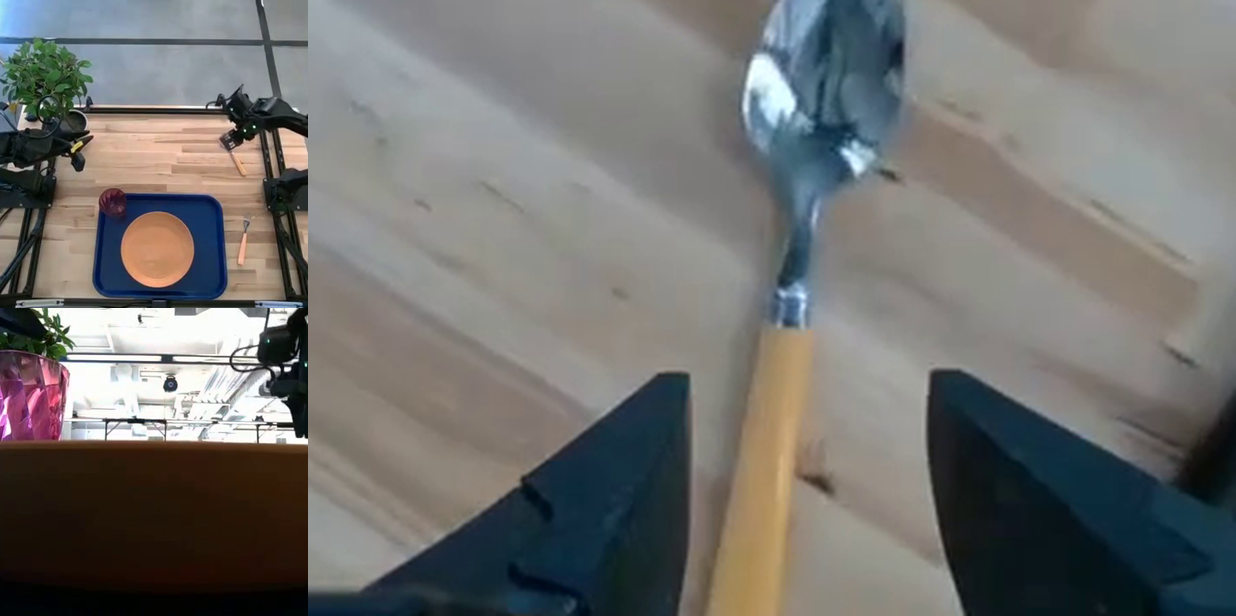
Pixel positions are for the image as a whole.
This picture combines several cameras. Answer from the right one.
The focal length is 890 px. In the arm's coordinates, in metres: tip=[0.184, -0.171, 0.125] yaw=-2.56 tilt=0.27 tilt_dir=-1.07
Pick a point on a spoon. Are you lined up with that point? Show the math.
Spoon: at (789, 403)
Spot straight below the gripper: (757, 278)
Gap right in the picture ≈ 0.009 m
Gap up in the picture ≈ -0.034 m
Picture right, in the arm's axes = (cos(yaw), sin(yaw)) = (cos(-2.56), sin(-2.56)) = (-0.836, -0.549)
Picture up, in the arm's axes = (-sin(yaw), cos(yaw)) = (0.549, -0.836)
Move = gap right · picture right + gap up · picture up = 0.009 · (-0.836, -0.549) + (-0.034) · (0.549, -0.836) = (-0.026, 0.023) m
Goal = tip + move = (0.184, -0.171) + (-0.026, 0.023) = (0.158, -0.148) m
Length of the move = √((-0.026)² + 0.023²) = 0.035 m
Lined up (within 0.02 m)? 0.035 ≥ 0.02, so no
